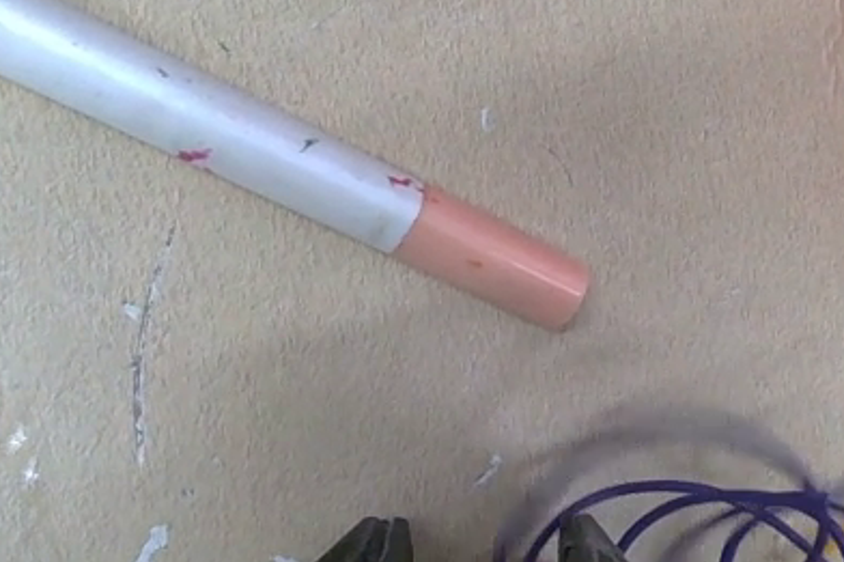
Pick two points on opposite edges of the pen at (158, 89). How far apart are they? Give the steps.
Real size: about 1.2 cm
Opposite edges: (137, 136), (174, 58)
Apparent size = sqrt((174 - 137)^2 + (136 - 58)^2) = 86 px
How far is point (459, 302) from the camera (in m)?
0.155
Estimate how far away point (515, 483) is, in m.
0.160
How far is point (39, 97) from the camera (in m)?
0.133
